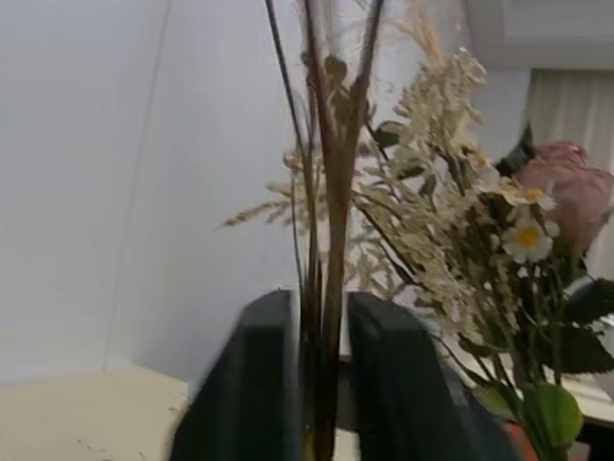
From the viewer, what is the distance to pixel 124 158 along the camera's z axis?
0.767 meters

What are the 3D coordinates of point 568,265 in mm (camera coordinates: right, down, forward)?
(122, 17, 272)

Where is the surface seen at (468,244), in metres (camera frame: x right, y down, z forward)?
(0.077, 0.007, 0.277)

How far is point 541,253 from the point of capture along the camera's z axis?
26.7 centimetres

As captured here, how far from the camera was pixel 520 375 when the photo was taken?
0.935 feet

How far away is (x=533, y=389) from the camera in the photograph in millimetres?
285

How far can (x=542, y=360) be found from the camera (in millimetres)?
283

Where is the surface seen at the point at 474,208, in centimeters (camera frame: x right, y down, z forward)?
(7.9, -1.0, 27.7)

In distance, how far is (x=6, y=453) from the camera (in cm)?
45.0

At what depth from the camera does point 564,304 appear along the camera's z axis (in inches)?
10.91

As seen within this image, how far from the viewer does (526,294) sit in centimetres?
27.5

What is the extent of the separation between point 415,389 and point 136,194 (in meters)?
0.773

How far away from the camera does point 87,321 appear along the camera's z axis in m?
0.755
